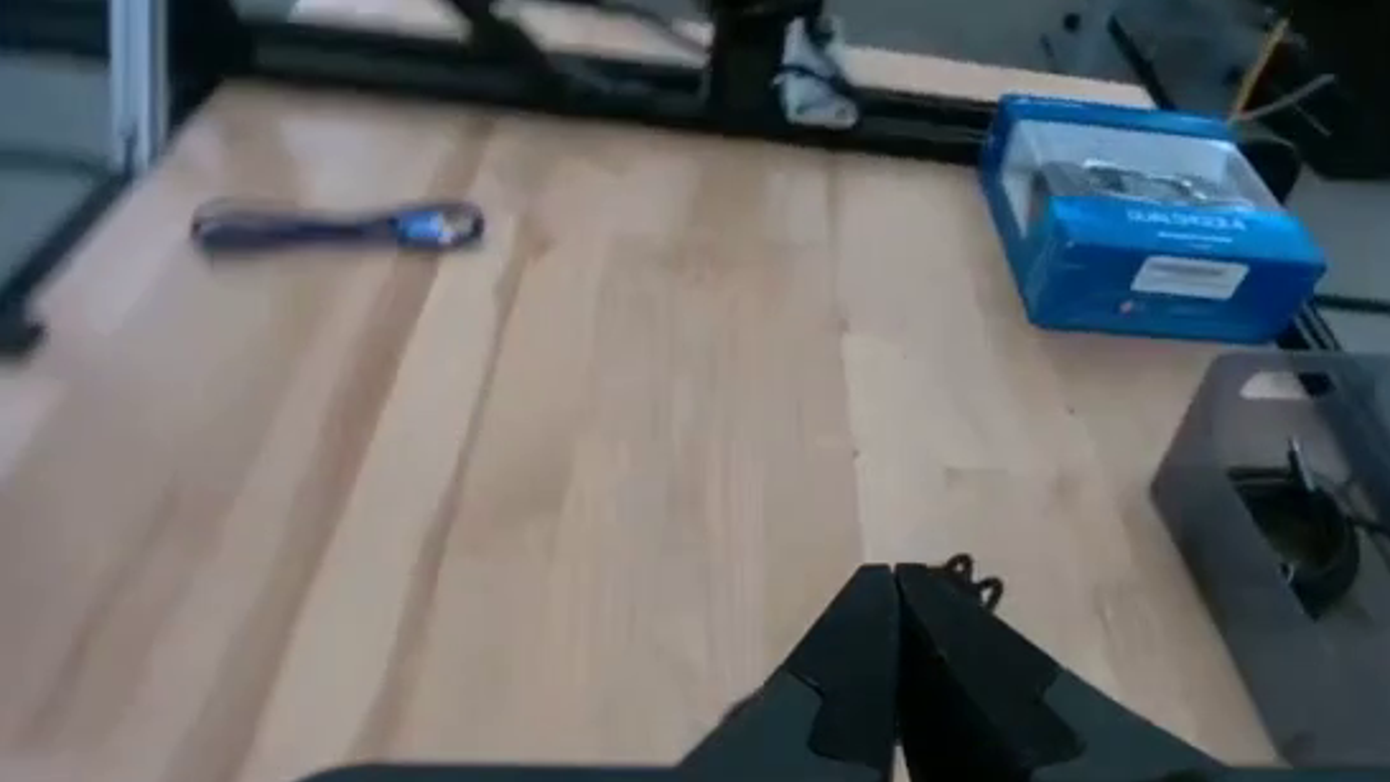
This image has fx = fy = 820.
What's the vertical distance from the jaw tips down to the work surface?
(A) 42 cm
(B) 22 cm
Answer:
B
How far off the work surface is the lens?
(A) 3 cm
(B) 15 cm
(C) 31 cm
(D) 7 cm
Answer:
C
